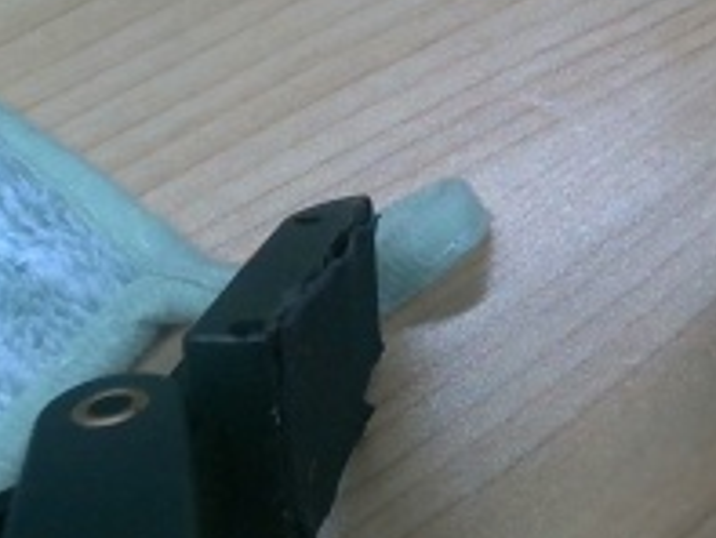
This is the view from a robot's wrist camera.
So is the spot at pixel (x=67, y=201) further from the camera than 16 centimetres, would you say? no
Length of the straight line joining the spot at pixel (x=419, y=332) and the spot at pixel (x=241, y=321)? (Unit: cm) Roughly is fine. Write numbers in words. four centimetres
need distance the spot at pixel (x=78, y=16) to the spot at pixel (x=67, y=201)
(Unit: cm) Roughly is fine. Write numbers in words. four centimetres
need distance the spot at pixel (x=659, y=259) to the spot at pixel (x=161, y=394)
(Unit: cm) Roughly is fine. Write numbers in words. seven centimetres
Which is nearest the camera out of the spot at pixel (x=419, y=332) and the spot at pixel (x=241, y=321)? the spot at pixel (x=241, y=321)
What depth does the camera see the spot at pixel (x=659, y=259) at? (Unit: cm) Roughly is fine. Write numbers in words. eleven centimetres
